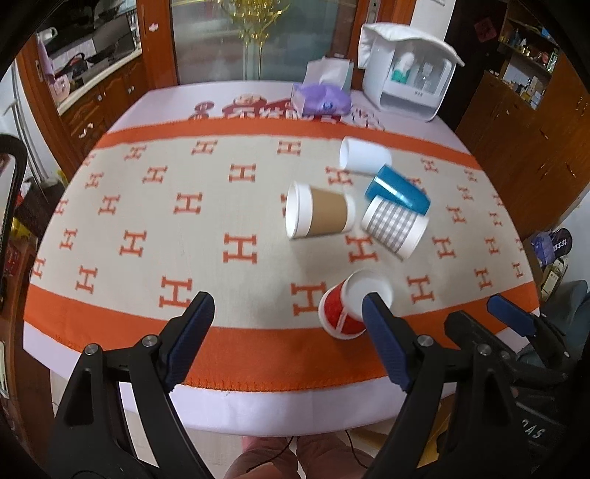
Which of the image's two halves, left or right, should you print if you want the white storage box at 410,65 out of the print? Answer in JSON. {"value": "left"}
Using a depth slice that isolates whichever of the brown-sleeved cup at 314,212 and the purple tissue pack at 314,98 is nearer, would the slice contain the purple tissue pack? Answer in JSON. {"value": "no"}
A curtain is lowered over the photo from its top edge. Which of the brown-sleeved cup at 314,212 or the purple tissue pack gets covered first? Answer in JSON. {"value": "the purple tissue pack"}
Which way does the white storage box at 410,65 travel if it's shoved outward, away from the photo's middle, right or left? Answer in JSON. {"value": "right"}
